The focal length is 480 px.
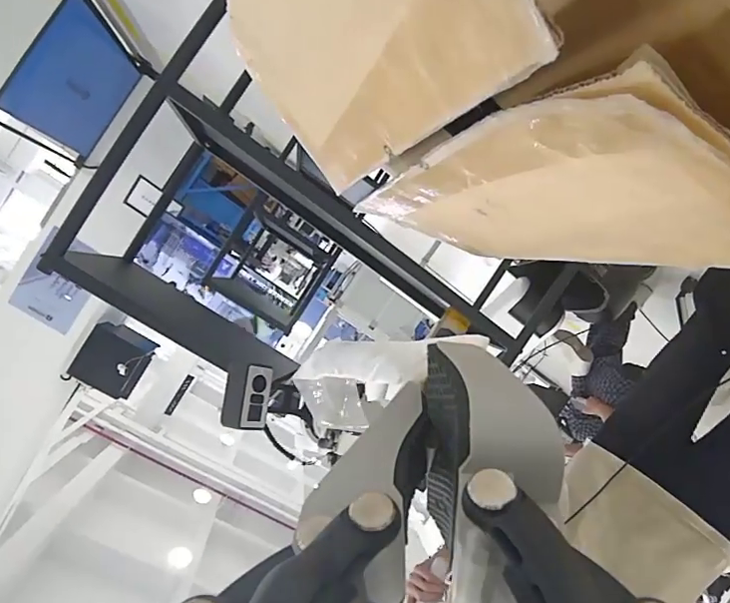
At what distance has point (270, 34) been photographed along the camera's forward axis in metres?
0.256

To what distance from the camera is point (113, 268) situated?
3.082 ft

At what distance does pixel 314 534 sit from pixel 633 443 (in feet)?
2.840

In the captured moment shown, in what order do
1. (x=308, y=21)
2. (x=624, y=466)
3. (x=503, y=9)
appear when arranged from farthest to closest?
(x=624, y=466)
(x=308, y=21)
(x=503, y=9)

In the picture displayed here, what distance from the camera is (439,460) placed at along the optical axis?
106 mm

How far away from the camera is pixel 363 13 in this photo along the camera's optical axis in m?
0.155

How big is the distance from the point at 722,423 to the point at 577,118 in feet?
2.803

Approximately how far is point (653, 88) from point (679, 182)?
0.042m

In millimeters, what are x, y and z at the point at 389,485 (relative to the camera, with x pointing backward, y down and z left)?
(-89, 36, -4)

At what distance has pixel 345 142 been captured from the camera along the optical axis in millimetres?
272

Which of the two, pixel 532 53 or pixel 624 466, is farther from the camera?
pixel 624 466

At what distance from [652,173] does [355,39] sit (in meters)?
0.108

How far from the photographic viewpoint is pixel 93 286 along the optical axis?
2.774ft

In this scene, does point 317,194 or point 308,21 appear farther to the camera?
point 317,194

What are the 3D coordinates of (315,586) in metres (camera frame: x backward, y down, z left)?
(-0.068, 0.043, 0.008)

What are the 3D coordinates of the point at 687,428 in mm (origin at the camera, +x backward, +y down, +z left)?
(-741, 228, -556)

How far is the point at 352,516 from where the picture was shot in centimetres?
7.8

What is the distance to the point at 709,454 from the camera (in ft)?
2.319

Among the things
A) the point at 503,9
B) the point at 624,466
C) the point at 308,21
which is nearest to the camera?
the point at 503,9

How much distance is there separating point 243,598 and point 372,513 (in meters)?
0.023

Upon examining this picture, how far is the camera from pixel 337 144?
28.8 cm

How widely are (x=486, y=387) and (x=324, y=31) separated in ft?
0.506
